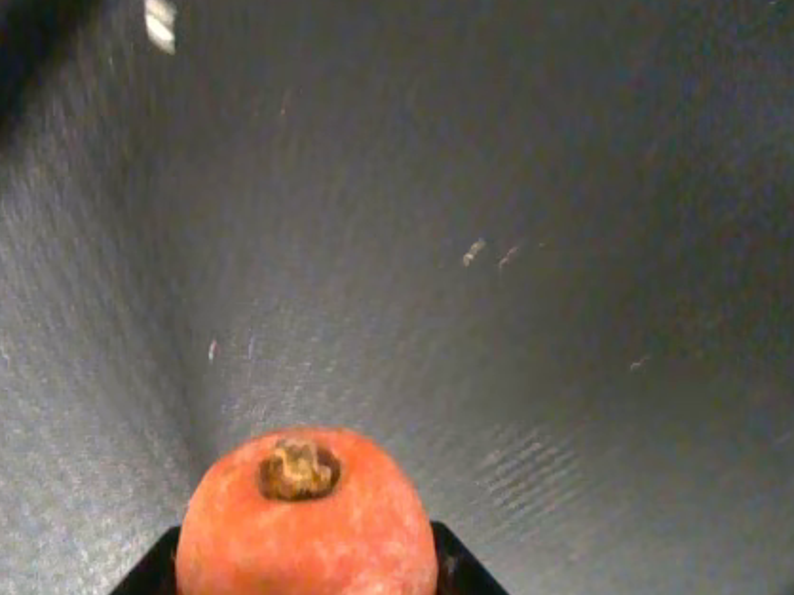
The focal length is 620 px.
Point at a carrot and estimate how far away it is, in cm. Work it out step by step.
Location: (304, 548)
Opposite edges: (177, 553), (434, 553)
Apparent span = 434 - 177 = 257 px
Real span ≈ 3.4 cm
Distance = focal length × real span / apparent span = 620 × 3.4 / 257 = 8.2 cm
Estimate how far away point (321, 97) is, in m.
0.14
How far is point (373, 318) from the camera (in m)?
0.15
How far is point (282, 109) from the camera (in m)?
0.14
